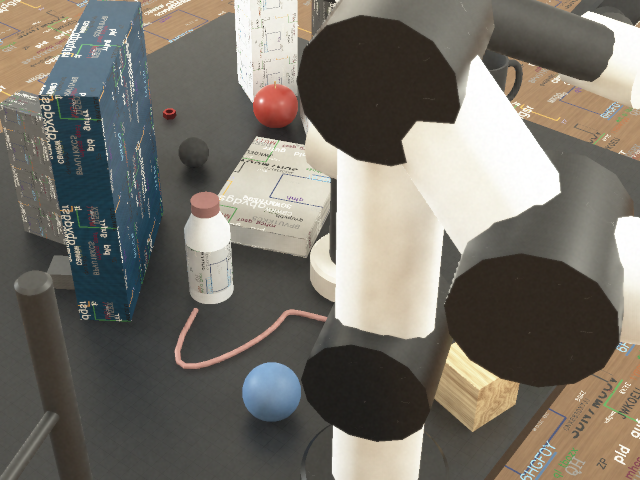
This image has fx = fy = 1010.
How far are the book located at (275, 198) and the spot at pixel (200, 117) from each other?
25.8 cm.

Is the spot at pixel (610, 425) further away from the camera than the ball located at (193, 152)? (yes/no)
Yes.

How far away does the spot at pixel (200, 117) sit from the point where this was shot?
141.8 cm.

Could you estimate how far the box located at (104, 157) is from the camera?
95.5 cm.

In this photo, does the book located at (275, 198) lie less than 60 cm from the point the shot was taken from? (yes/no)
No.

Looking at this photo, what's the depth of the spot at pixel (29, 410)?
98.8 cm.

